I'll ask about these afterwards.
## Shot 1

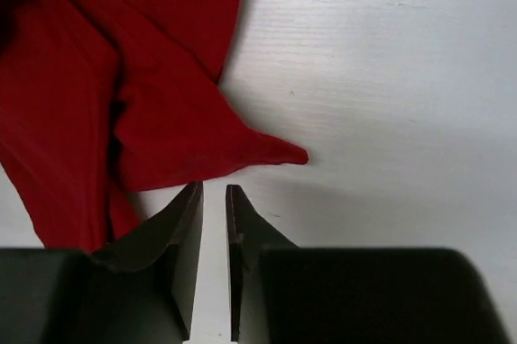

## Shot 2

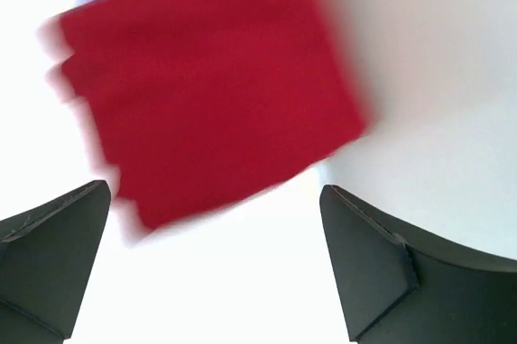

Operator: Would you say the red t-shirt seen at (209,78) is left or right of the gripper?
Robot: left
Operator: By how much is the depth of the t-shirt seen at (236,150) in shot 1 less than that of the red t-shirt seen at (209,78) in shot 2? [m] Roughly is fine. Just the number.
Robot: 0.14
